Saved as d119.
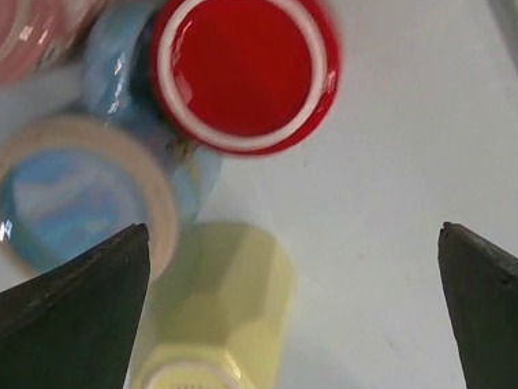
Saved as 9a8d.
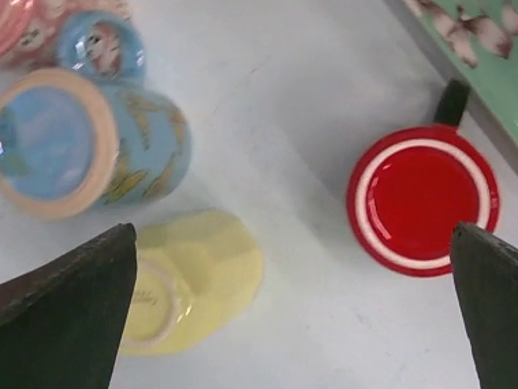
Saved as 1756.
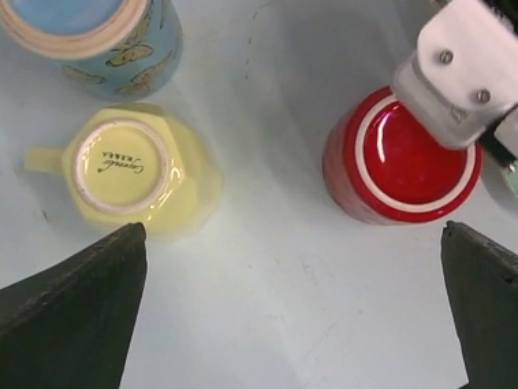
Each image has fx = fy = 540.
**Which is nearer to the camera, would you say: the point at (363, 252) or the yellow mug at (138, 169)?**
the yellow mug at (138, 169)

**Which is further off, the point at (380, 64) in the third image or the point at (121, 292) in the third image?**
the point at (380, 64) in the third image

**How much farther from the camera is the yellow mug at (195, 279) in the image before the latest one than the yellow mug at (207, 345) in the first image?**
0.049 m

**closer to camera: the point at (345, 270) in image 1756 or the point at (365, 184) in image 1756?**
the point at (365, 184) in image 1756

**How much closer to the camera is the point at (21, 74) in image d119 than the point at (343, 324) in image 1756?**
0.170 m

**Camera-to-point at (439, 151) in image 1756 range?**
0.298 m

